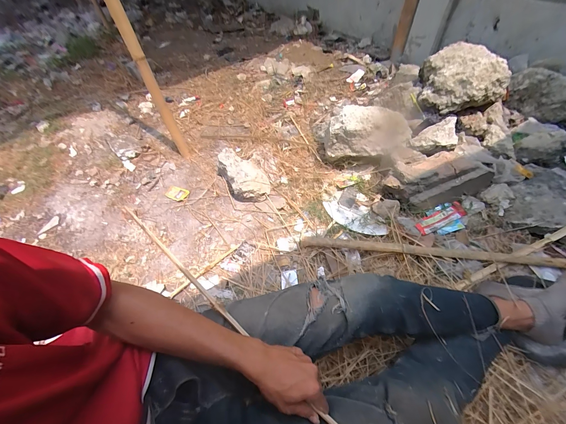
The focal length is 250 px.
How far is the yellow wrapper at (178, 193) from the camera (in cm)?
114.7
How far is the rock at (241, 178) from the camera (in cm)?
112.6
